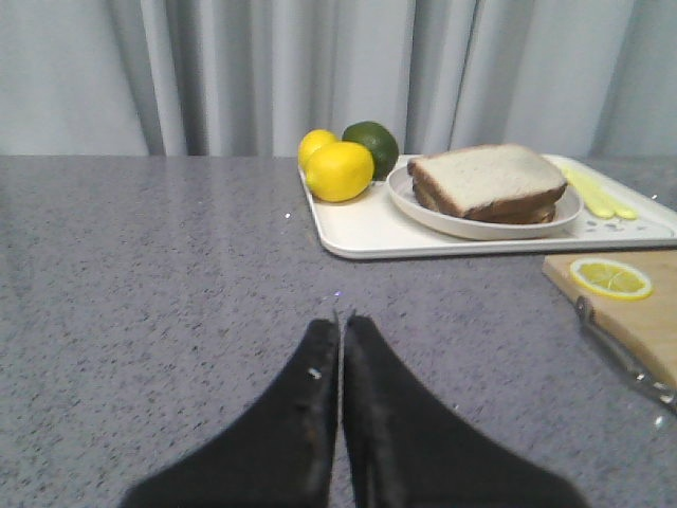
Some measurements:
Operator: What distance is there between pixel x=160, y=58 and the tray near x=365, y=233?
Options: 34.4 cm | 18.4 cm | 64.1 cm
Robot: 34.4 cm
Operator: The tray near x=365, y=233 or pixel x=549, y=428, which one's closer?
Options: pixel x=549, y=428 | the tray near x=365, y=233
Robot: pixel x=549, y=428
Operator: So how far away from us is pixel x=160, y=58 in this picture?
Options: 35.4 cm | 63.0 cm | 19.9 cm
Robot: 63.0 cm
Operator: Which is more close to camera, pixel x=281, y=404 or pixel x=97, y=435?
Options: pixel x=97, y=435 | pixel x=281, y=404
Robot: pixel x=281, y=404
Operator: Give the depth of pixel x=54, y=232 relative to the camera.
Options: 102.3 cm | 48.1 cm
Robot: 48.1 cm
